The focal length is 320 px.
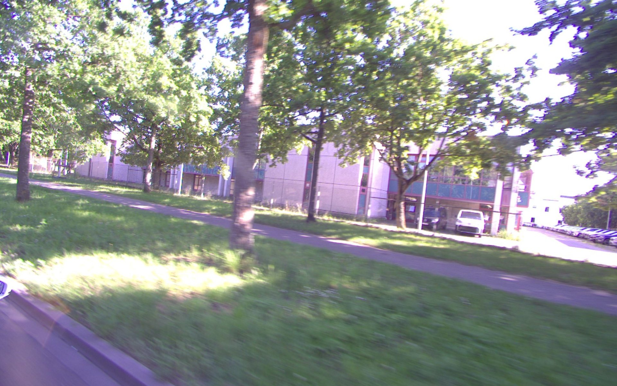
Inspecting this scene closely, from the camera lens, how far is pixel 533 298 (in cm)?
555

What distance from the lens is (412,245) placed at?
10442mm

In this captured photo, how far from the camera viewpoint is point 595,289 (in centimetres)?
700

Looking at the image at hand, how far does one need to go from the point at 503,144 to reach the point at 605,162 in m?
7.59

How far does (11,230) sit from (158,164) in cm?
2131

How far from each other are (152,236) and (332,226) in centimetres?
733

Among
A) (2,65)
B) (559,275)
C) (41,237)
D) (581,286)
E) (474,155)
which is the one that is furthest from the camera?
(474,155)

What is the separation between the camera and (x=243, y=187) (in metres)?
5.11

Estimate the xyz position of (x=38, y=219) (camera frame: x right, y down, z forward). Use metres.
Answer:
(-6.40, 0.40, 7.47)

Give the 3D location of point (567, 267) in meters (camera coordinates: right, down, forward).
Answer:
(7.66, 1.90, 9.44)

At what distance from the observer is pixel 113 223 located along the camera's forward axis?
8379 mm

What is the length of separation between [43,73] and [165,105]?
9108mm

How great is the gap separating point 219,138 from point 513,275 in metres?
22.3

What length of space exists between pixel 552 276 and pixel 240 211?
25.4 ft

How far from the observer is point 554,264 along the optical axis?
32.5ft

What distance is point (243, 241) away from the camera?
5149mm

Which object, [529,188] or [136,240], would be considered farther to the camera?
[529,188]

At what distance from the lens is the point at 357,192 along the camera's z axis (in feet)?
90.3

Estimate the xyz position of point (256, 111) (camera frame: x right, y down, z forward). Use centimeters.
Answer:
(-85, -139, 511)

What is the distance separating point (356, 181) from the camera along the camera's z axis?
90.6 feet

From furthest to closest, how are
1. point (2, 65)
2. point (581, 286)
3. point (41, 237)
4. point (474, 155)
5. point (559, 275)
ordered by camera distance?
point (474, 155) > point (2, 65) > point (559, 275) > point (581, 286) > point (41, 237)

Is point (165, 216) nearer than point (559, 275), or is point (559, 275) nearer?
point (559, 275)

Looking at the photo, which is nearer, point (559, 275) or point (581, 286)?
point (581, 286)
